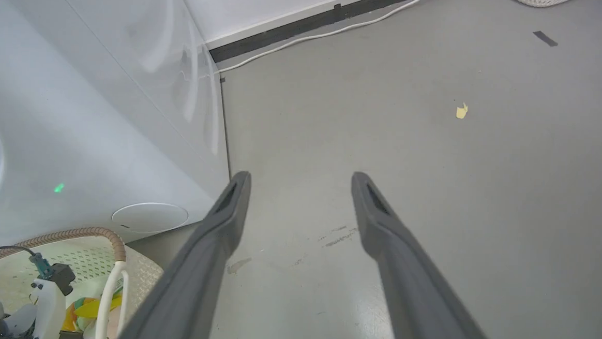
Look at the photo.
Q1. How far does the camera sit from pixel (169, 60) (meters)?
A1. 0.395 meters

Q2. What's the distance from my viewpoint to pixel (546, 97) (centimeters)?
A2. 50.9 centimeters

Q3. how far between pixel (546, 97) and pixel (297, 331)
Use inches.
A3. 25.7 inches

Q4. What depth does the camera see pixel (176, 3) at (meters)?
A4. 0.534 meters

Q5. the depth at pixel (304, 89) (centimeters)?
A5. 64.4 centimeters

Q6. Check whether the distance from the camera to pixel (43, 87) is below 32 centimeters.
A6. yes

